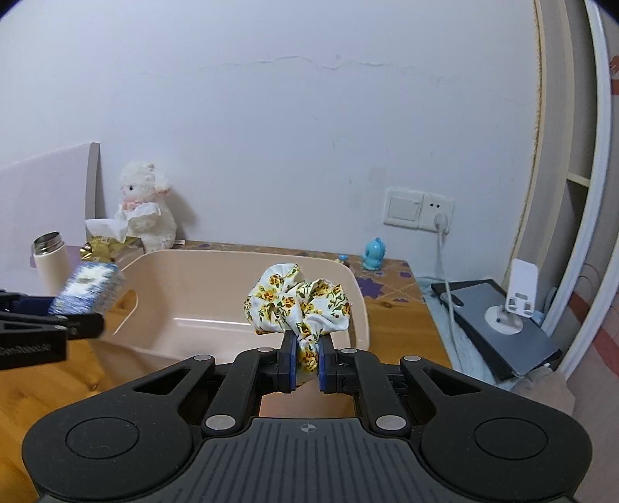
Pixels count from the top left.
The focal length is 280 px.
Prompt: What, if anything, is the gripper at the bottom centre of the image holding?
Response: The gripper is holding a piece of white fabric with a yellow floral pattern.

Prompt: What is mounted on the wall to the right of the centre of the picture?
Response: A light switch and power socket

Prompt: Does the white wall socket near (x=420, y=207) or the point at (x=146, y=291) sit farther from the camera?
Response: white wall socket near (x=420, y=207)

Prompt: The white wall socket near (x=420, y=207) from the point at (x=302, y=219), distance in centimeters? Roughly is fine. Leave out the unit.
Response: 29

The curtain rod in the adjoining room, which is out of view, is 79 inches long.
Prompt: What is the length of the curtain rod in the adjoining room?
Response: 79 inches

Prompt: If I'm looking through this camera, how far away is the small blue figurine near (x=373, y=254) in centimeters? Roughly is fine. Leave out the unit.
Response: 62

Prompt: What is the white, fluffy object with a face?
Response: It is a plush toy animal.

